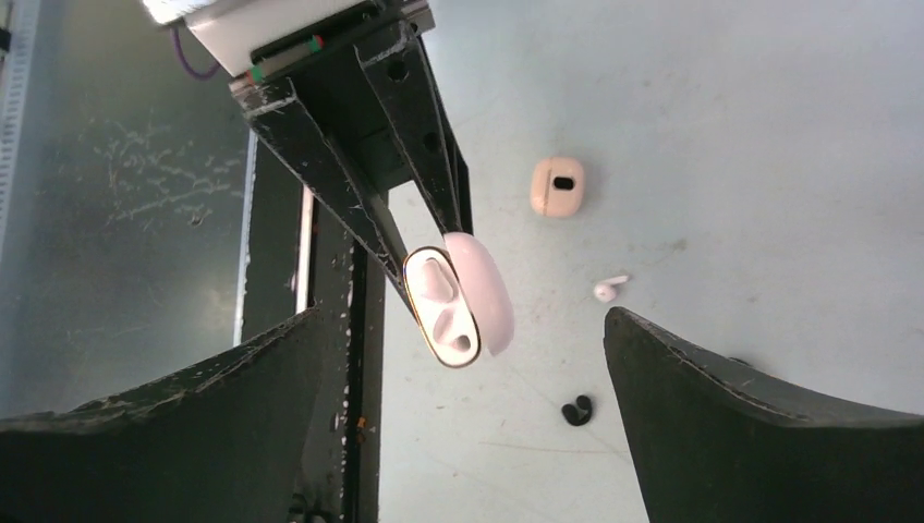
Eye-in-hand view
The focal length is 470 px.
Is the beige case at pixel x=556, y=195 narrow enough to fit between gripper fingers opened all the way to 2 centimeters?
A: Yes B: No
B
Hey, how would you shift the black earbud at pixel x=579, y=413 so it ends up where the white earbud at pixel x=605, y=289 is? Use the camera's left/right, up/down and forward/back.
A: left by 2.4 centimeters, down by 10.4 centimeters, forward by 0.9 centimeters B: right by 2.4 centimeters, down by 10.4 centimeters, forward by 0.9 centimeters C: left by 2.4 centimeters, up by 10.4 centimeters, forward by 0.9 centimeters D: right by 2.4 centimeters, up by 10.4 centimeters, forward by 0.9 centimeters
D
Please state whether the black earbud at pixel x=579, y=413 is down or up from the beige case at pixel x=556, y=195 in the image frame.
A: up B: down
B
